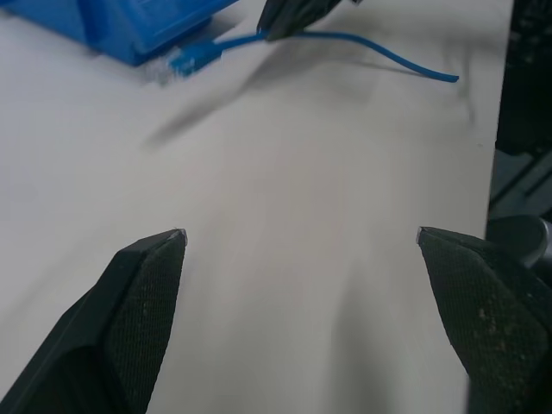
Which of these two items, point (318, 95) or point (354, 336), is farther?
point (318, 95)

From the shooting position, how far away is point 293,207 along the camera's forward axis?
0.18 m

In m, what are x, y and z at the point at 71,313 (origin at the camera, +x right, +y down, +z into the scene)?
(-0.039, 0.020, 0.064)

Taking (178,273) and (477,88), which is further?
(477,88)

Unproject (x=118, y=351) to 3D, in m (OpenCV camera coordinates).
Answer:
(-0.028, 0.026, 0.061)

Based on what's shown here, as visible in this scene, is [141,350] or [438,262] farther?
[438,262]

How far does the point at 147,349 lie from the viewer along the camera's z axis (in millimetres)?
71

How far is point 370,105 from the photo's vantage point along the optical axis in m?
0.24

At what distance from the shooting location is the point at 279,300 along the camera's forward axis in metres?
0.15

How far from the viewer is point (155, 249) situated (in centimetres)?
8.1

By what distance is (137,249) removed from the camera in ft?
0.26

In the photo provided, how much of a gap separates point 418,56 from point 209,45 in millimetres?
188

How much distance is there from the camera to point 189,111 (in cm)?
21.6

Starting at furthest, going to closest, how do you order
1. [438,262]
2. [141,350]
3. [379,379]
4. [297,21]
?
[297,21] → [379,379] → [438,262] → [141,350]

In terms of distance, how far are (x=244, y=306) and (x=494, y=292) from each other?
96mm

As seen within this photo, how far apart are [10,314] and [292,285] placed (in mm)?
113

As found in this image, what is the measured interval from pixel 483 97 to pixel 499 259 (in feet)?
0.82

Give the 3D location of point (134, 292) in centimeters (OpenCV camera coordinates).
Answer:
(-2.8, 1.7, 6.7)

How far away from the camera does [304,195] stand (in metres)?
0.18

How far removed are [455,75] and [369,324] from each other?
0.23 m

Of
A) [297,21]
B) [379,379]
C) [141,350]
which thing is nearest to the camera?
[141,350]

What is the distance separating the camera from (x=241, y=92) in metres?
0.23

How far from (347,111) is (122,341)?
8.30 inches
